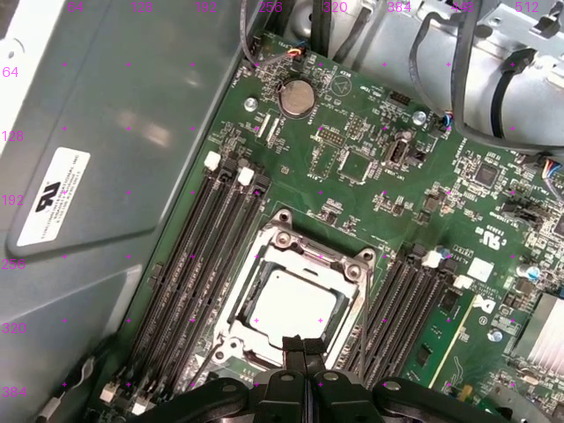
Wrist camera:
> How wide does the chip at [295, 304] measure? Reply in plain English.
I'd say 4.4 centimeters.
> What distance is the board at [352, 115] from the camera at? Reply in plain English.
20.8 centimeters or so.
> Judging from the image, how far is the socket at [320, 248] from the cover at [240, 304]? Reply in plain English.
Straight line: 5.8 centimeters.
